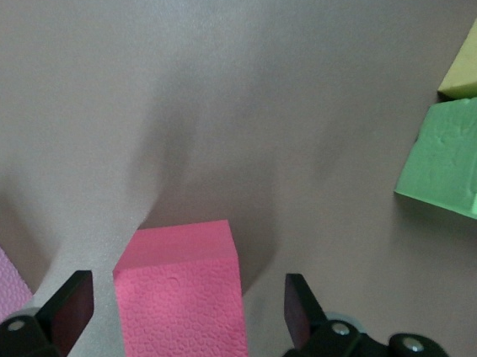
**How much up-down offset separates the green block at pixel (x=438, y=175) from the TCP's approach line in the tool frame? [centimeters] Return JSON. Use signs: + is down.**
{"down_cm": -5.6}

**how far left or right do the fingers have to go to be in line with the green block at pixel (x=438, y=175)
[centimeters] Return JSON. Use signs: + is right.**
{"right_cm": 13.5}

